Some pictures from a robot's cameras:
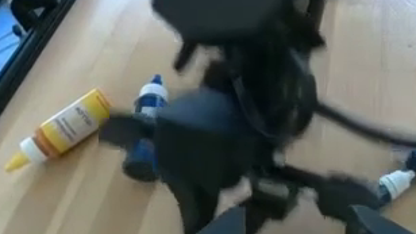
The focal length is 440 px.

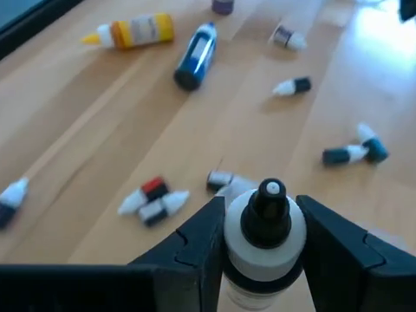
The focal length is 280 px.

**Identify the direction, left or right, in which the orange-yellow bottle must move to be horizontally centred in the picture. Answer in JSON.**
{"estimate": "right"}

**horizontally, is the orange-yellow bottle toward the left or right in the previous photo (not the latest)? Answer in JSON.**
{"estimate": "left"}

